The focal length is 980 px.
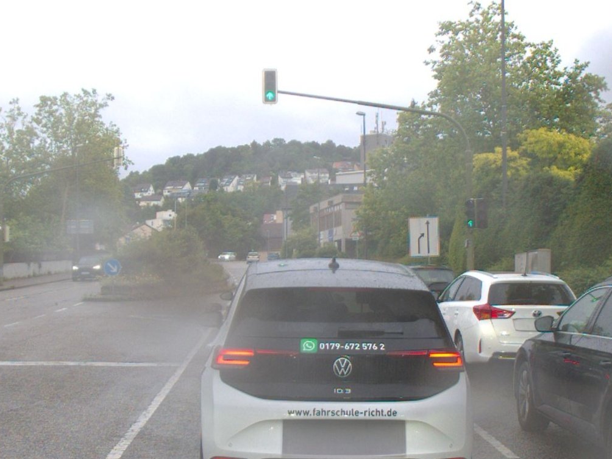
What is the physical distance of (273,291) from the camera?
614 centimetres

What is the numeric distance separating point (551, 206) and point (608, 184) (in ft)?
9.91

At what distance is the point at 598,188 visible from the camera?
86.0ft

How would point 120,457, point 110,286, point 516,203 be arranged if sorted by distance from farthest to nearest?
point 110,286 > point 516,203 > point 120,457

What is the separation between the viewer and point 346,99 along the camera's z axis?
29656 mm

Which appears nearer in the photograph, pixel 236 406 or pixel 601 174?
pixel 236 406

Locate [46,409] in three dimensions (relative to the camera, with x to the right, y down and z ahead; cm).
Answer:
(-271, 179, 1019)

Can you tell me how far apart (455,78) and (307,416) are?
49805mm

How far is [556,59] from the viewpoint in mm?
58128

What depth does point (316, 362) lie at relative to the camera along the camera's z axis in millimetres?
5836

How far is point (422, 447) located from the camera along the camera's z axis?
5.77 m

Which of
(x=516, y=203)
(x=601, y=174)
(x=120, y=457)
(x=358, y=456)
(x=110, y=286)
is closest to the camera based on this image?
(x=358, y=456)

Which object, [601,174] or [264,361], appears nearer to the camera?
[264,361]

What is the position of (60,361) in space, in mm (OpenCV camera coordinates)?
(-3791, 1932, 15068)

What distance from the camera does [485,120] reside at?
58.4 meters

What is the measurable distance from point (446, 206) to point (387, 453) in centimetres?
3866

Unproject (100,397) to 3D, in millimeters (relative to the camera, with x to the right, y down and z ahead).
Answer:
(-2330, 1819, 11090)

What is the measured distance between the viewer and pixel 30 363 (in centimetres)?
1475

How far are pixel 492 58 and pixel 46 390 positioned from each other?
45.4 m

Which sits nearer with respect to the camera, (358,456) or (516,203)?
(358,456)

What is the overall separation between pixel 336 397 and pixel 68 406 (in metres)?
5.68

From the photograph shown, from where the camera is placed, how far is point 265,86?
2932cm

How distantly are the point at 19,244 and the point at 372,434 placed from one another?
61776 millimetres
